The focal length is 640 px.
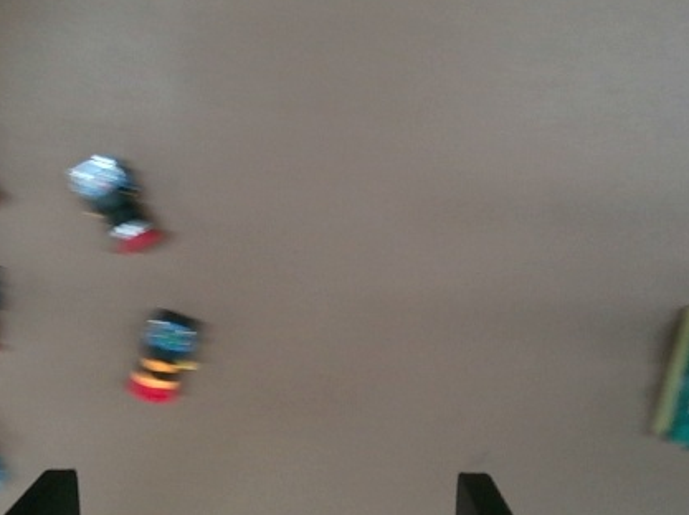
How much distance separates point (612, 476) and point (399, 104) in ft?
1.325

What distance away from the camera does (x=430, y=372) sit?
23.03 inches

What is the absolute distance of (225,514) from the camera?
60.4 cm

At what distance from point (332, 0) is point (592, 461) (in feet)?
1.566

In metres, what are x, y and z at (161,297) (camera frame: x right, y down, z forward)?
(-0.162, 0.036, 0.556)

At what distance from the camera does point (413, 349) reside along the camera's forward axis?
0.579 metres

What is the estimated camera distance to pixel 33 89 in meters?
0.513

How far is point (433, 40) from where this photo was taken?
52.4 cm

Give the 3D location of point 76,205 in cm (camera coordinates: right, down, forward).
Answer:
(-22.9, -4.4, 53.5)

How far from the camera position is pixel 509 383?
0.592 m

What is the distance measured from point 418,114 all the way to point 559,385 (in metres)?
0.278

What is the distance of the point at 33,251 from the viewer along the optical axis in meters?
0.541

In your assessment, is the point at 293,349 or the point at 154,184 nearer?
the point at 154,184

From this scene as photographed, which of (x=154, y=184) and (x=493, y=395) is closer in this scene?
(x=154, y=184)

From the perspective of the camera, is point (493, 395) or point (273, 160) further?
point (493, 395)

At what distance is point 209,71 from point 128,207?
0.129 metres

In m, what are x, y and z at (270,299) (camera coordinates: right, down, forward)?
(-0.066, 0.037, 0.562)

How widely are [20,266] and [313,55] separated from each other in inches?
12.23

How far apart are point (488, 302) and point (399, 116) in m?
0.181

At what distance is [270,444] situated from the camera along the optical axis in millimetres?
592

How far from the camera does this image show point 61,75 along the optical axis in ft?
1.678
